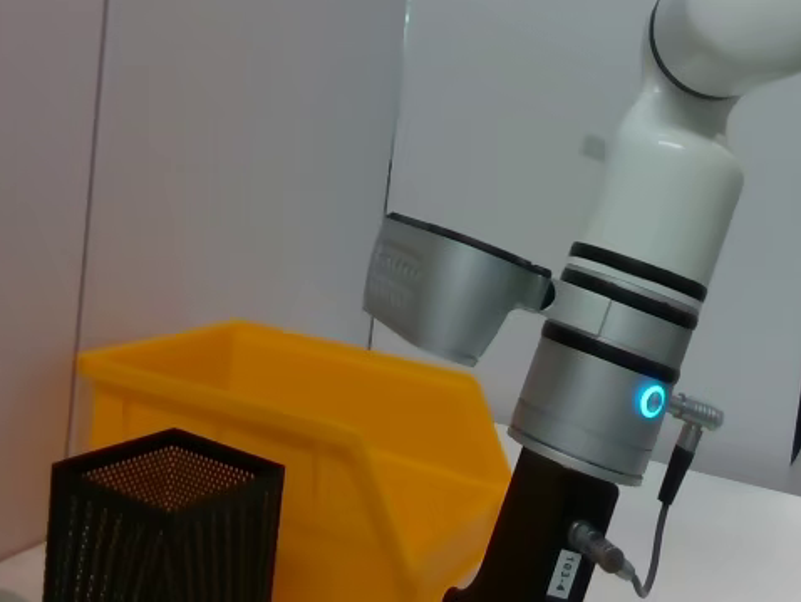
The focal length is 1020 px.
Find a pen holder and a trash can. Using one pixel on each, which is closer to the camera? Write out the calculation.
Pen holder: at (163, 518), depth ≈ 40.6 cm
Trash can: at (297, 418), depth ≈ 51.1 cm
Depths: 40.6 < 51.1
Answer: pen holder
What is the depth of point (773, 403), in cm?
89.2
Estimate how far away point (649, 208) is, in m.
0.397
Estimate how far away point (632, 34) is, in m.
0.907
